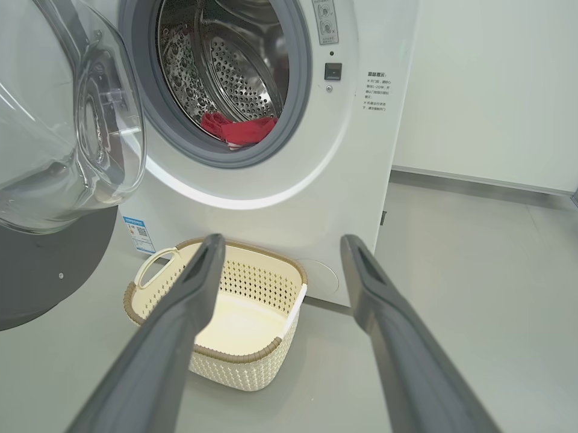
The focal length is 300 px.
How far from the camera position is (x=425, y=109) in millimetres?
912

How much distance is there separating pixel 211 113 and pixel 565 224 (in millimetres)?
1052

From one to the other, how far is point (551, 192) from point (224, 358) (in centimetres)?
106.7

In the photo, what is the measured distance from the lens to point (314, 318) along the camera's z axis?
2.007ft

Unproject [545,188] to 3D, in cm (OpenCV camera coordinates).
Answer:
(77.3, -8.4, 92.7)

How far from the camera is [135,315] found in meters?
0.423

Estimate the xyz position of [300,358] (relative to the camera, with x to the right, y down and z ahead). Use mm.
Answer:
(20, 264, 535)

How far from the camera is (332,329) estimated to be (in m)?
0.590

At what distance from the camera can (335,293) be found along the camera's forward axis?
0.592 meters

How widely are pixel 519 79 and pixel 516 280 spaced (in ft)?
1.682

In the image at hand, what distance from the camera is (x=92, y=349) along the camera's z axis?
20.72 inches

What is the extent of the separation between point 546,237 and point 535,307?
31.6cm

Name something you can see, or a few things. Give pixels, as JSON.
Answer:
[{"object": "basket", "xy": [247, 355]}]

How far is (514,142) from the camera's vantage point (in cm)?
88.3

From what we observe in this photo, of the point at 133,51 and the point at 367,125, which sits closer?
the point at 367,125

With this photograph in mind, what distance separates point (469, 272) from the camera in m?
0.735

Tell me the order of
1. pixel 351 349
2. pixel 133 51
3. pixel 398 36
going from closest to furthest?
pixel 398 36 < pixel 133 51 < pixel 351 349

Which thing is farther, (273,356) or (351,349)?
(351,349)
